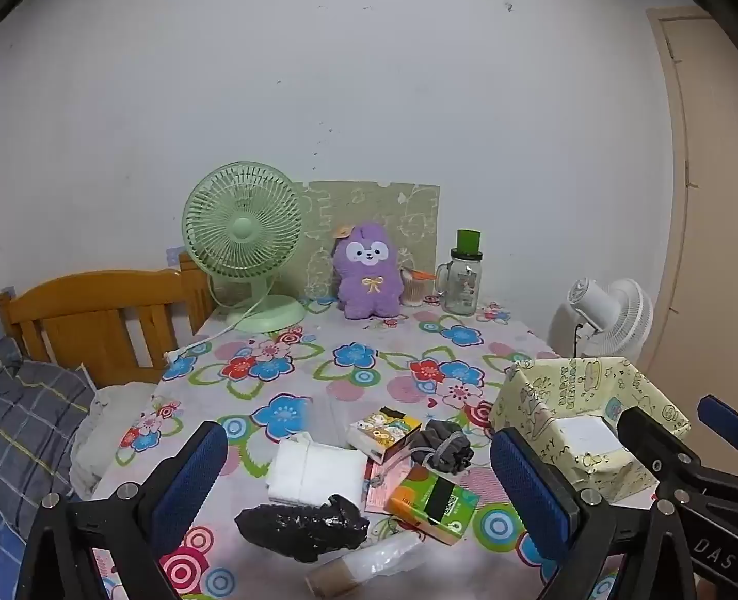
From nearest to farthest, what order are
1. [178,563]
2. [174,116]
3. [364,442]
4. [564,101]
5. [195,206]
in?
[178,563] < [364,442] < [195,206] < [174,116] < [564,101]

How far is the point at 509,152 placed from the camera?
729mm

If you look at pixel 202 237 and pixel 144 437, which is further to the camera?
pixel 202 237

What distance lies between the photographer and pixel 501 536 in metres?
0.210

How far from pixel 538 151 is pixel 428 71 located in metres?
0.368

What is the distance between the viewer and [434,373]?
0.478 m

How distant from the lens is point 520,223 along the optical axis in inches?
31.55

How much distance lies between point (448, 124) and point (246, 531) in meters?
0.852

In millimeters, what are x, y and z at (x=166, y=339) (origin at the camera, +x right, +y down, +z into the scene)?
(-541, 94, 724)

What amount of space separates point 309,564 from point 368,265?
0.559 m

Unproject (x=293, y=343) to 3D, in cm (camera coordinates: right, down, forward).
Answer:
(-13.7, 7.8, 56.0)

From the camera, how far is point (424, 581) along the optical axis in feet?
0.577

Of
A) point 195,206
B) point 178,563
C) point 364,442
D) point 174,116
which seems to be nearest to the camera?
point 178,563

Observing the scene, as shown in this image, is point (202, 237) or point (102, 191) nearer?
point (202, 237)

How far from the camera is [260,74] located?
0.584 m

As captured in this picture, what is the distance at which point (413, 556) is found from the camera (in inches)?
7.77

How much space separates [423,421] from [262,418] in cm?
20.4

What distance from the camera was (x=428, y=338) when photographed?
0.586 meters

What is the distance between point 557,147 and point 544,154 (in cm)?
5.9

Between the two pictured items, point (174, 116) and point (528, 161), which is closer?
point (174, 116)

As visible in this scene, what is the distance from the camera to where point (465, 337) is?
600 mm

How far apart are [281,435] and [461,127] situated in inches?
30.40

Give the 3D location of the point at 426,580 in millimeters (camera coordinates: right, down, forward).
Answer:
(50, 221, 176)
